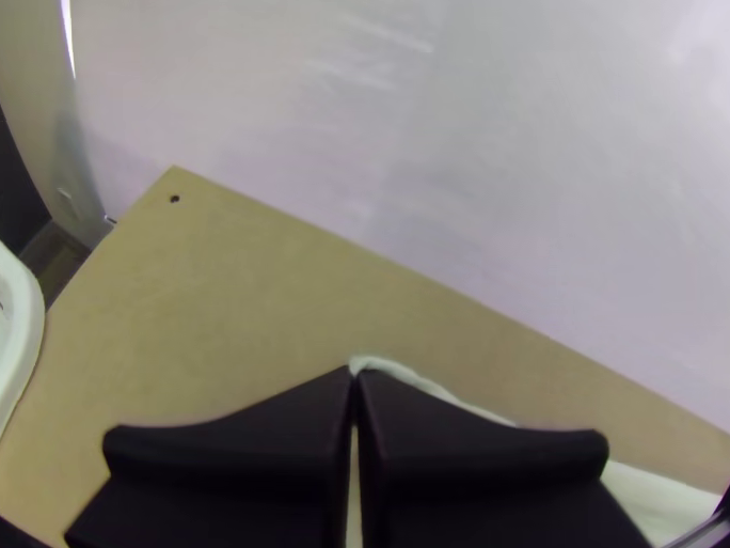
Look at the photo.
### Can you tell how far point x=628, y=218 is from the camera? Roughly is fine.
254 millimetres

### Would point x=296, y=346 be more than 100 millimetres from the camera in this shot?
Yep

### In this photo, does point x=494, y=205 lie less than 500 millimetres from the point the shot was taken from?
Yep

